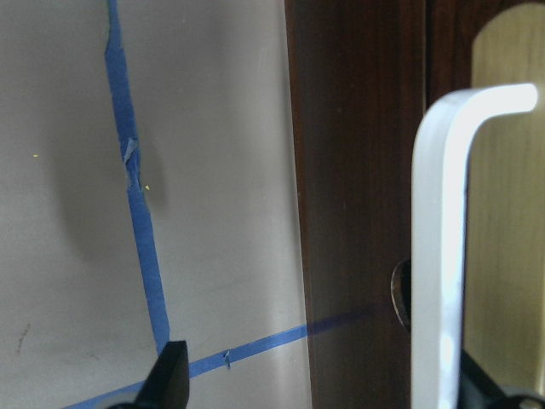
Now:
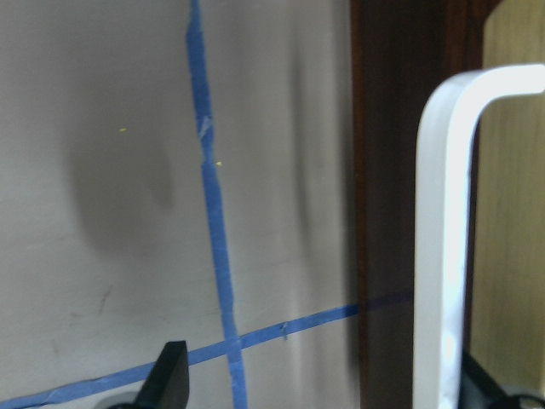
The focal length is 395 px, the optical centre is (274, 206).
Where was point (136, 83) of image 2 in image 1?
[49, 105]
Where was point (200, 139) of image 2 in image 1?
[125, 162]
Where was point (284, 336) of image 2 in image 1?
[227, 365]
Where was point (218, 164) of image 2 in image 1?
[146, 188]
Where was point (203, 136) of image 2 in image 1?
[128, 159]
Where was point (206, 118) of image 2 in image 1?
[130, 139]
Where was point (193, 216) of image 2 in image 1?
[120, 245]
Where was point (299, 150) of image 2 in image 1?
[236, 170]
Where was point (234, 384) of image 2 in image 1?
out of view
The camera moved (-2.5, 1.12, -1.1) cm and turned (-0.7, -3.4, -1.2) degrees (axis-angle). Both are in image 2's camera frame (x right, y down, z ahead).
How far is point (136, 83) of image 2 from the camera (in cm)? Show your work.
Same point in image 1: (49, 105)
Lens distortion: small
Corrected for the turn = (49, 105) rotated by (0.7, 3.4, 1.2) degrees = (81, 99)
Disparity in x = 81 − 136 = -55 px
Pixels from centre = 81 − 274 = -193 px
Depth = (focal length × move right − pixels from centre × move ahead) ÷ disparity = (395 × (-2.5) − (-193) × (-1.1)) ÷ (-55) = (-987.5 − 212.3) ÷ (-55) = -1199.8 ÷ (-55) = 21.8 cm
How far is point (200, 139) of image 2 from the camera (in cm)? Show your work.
Same point in image 1: (125, 162)
Lens distortion: small
Corrected for the turn = (125, 162) rotated by (0.7, 3.4, 1.2) degrees = (152, 155)
Disparity in x = 152 − 200 = -48 px
Pixels from centre = 152 − 274 = -122 px
Depth = (focal length × move right − pixels from centre × move ahead) ÷ disparity = (395 × (-2.5) − (-122) × (-1.1)) ÷ (-48) = (-987.5 − 134.2) ÷ (-48) = -1121.7 ÷ (-48) = 23.4 cm
